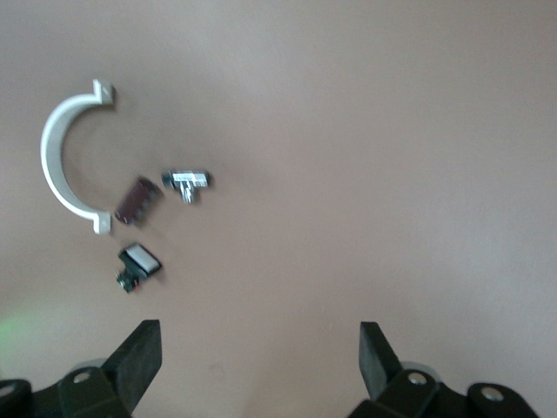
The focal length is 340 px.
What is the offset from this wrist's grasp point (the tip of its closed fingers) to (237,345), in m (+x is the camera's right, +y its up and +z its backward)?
(-0.050, -0.120, -0.298)

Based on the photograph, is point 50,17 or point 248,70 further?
point 50,17

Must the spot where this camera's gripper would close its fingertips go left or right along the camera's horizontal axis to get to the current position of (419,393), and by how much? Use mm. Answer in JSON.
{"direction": "right", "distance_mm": 51}

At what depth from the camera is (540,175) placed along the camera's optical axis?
373 mm

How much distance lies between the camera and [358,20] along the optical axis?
1.260 ft

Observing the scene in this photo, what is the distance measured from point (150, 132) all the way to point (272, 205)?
0.190 metres

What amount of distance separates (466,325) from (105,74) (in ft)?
1.844

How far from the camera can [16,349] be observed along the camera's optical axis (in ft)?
1.731

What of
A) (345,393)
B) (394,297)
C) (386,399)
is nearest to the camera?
(386,399)

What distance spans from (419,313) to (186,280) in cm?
30.7

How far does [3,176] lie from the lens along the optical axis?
19.37 inches

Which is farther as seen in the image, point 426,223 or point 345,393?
point 345,393

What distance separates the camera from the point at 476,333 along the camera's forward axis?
16.03 inches

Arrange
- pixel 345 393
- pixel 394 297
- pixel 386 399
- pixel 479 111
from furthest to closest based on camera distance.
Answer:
1. pixel 345 393
2. pixel 394 297
3. pixel 479 111
4. pixel 386 399

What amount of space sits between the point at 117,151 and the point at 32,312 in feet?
0.951

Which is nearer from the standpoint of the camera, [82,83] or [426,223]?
[426,223]

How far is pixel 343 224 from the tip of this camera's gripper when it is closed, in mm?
271

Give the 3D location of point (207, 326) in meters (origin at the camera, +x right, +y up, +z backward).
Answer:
(-0.102, -0.157, -0.466)

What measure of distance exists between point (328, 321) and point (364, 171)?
0.196 metres

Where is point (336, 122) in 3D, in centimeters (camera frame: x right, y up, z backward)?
(6.6, 10.8, -40.3)

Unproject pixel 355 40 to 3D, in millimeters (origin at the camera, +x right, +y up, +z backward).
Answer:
(86, 199, -387)

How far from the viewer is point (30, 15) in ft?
1.485

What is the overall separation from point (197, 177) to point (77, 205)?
0.181 meters

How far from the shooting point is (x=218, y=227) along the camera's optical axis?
0.445 metres

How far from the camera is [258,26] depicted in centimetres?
40.4

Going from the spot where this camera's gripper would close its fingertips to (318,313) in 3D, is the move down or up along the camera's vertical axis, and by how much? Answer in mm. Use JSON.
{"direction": "down", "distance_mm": 69}

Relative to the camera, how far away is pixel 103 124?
1.491 feet
